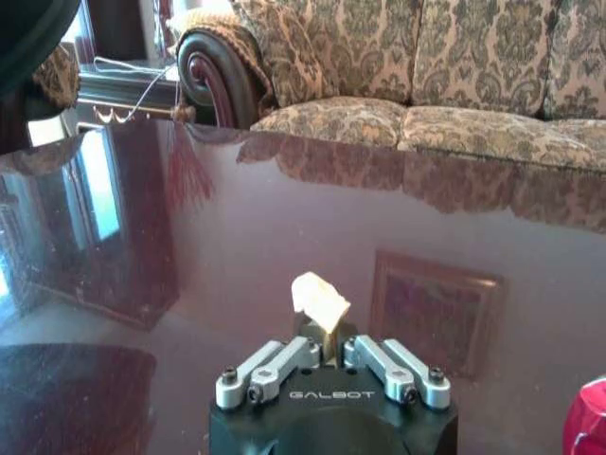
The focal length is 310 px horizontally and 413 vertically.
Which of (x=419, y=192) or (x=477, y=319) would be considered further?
(x=419, y=192)

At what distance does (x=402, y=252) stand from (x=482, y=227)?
0.124 metres

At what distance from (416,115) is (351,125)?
0.335 m

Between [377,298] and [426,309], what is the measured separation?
0.042m

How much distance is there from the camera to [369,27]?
1434 millimetres

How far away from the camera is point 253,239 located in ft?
1.156

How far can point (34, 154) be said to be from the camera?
0.537 metres

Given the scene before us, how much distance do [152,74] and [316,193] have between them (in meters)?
1.408

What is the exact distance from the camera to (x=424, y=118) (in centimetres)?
113.3

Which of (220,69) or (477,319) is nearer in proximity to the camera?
(477,319)

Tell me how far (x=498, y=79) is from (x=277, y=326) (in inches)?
57.36

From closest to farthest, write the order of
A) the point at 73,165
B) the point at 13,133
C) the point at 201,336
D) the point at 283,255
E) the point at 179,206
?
the point at 201,336 < the point at 283,255 < the point at 179,206 < the point at 73,165 < the point at 13,133

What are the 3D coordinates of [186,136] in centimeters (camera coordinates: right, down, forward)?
(-25.6, -15.2, 65.1)

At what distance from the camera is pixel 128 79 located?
1.431 meters

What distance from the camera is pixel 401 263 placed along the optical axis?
316mm

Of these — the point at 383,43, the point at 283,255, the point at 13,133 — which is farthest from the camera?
the point at 383,43

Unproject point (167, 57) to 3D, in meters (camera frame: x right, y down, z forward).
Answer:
(-0.890, -0.836, 1.952)

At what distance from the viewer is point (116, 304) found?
0.266 metres

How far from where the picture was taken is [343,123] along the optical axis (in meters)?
1.042

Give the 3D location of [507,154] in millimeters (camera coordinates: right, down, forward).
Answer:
(567, -163, 861)

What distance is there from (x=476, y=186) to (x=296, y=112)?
765 mm

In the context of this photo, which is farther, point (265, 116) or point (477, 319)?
point (265, 116)

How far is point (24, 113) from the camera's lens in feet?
2.793
